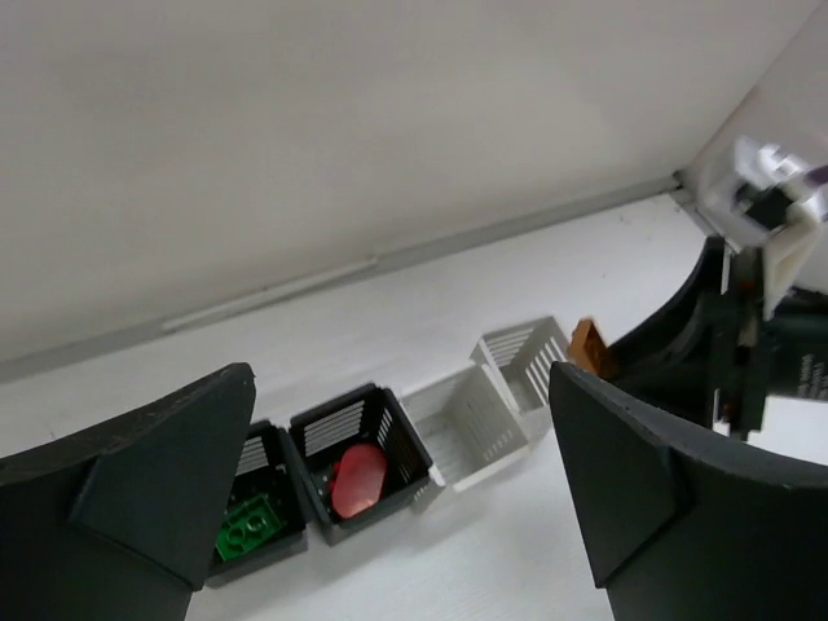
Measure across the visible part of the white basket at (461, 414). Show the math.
Real size ≈ 8.7 cm
Edge pixels: (428, 385), (476, 484)
Apparent size = √((476 - 428)² + (484 - 385)²) = 110 px
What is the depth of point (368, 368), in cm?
51.0
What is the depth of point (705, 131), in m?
0.732
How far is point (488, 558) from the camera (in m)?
0.435
